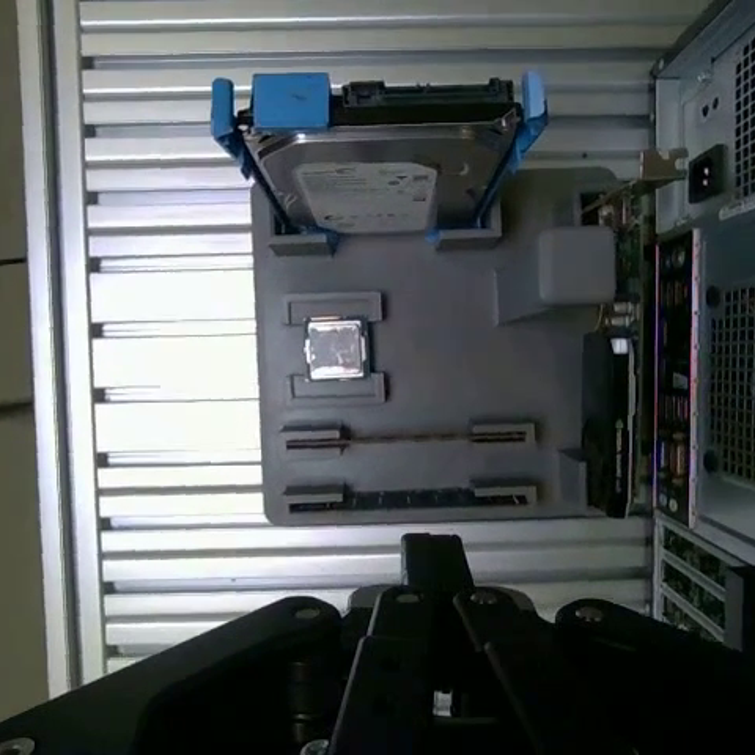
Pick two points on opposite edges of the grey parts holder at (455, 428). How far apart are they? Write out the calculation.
Physical size ≈ 16.5 cm
Opposite edges: (433, 240), (444, 520)
Apparent size = √((444 - 433)² + (520 - 240)²) = 280 px
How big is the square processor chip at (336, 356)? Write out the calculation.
Physical size ≈ 3.5 cm
Opposite edges: (334, 318), (338, 379)
Apparent size = √((338 - 334)² + (379 - 318)²) = 61 px
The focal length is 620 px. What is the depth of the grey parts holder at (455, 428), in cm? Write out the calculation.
Depth = focal length × physical size / apparent size = 620 × 16.5 / 280 = 36.5 cm
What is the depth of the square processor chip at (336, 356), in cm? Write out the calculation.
Depth = focal length × physical size / apparent size = 620 × 3.5 / 61 = 35.6 cm
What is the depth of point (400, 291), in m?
0.364
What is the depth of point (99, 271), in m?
0.372
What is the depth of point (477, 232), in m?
0.328
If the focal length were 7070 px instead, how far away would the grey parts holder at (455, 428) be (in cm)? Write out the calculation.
Depth = focal length × physical size / apparent size = 7070 × 16.5 / 280 = 416.6 cm
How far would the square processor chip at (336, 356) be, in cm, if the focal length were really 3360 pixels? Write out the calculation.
Depth = focal length × physical size / apparent size = 3360 × 3.5 / 61 = 192.8 cm
